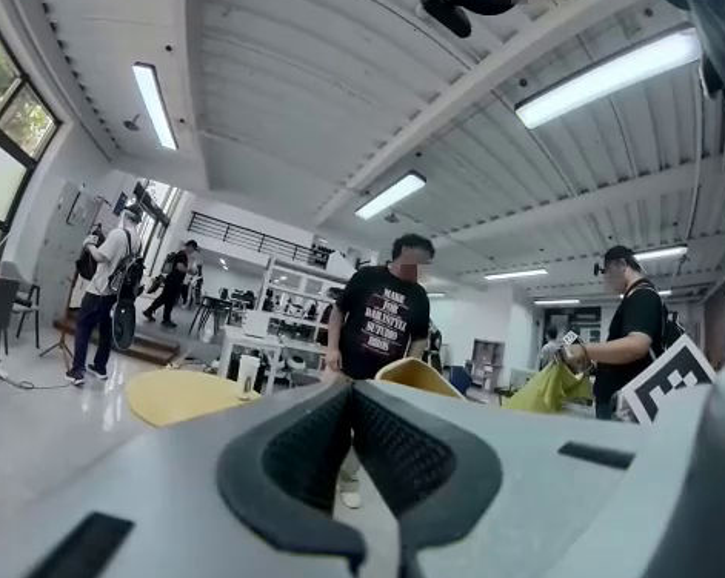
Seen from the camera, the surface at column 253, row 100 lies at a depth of 5 ft.
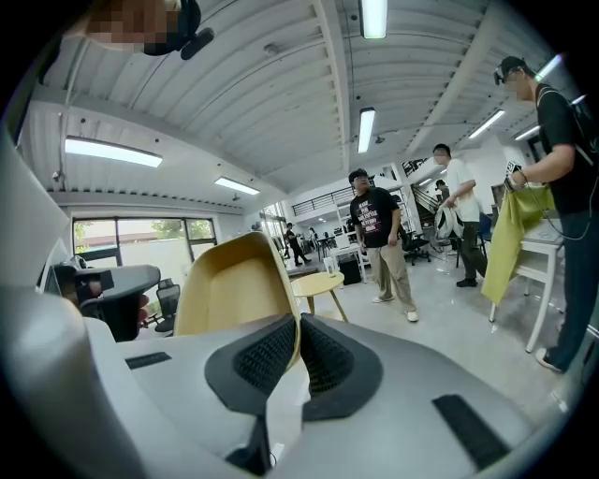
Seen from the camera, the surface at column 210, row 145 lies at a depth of 5 ft.
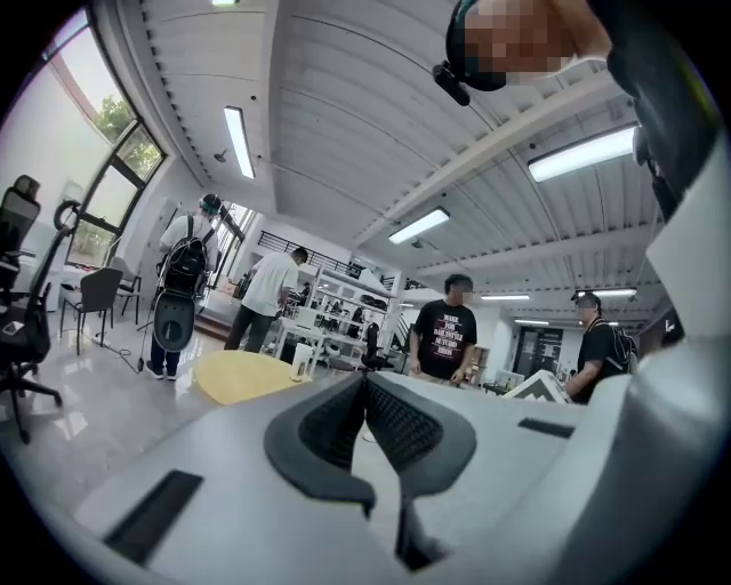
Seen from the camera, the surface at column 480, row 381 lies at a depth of 15 ft.
